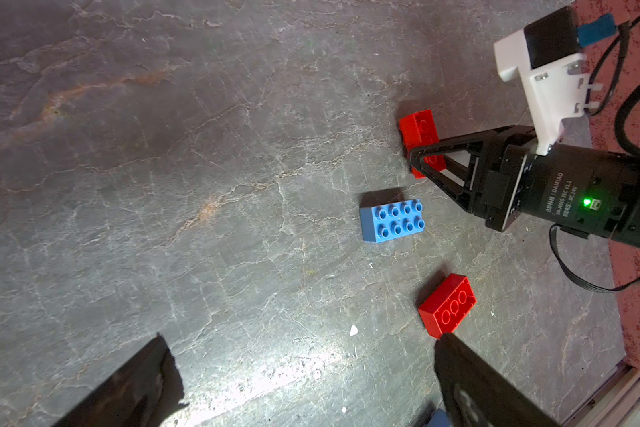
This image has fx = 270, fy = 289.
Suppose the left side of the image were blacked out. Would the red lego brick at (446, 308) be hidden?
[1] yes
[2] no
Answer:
2
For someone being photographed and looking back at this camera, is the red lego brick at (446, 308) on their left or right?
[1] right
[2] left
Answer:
2
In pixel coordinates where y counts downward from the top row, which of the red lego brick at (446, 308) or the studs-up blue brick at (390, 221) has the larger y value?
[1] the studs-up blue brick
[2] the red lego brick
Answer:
2
